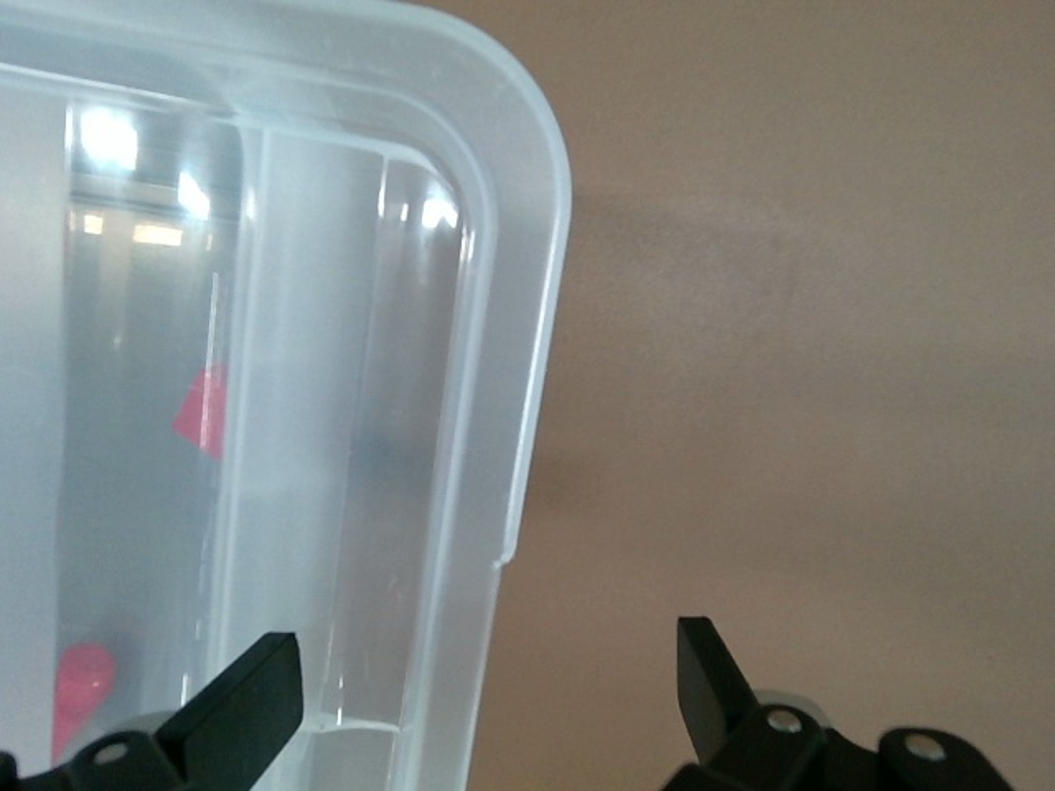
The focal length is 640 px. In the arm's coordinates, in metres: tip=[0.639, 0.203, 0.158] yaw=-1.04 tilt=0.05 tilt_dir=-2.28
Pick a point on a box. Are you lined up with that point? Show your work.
Box: at (284, 218)
Spot straight below the gripper: (498, 511)
Offset right in the image: about -0.087 m
Offset up in the image: about 0.117 m
Image right, in the arm's axes = (cos(yaw), sin(yaw)) = (cos(-1.04), sin(-1.04)) = (0.506, -0.862)
Image up, in the arm's axes = (-sin(yaw), cos(yaw)) = (0.862, 0.506)
Move = offset right * image right + offset up * image up = -0.087 * (0.506, -0.862) + 0.117 * (0.862, 0.506) = (0.057, 0.134) m
Goal = tip + move = (0.639, 0.203) + (0.057, 0.134) = (0.696, 0.337) m
Distance to move = sqrt(0.057^2 + 0.134^2) = 0.146 m
Lined up (within 0.02 m)? 0.146 >= 0.02, so no
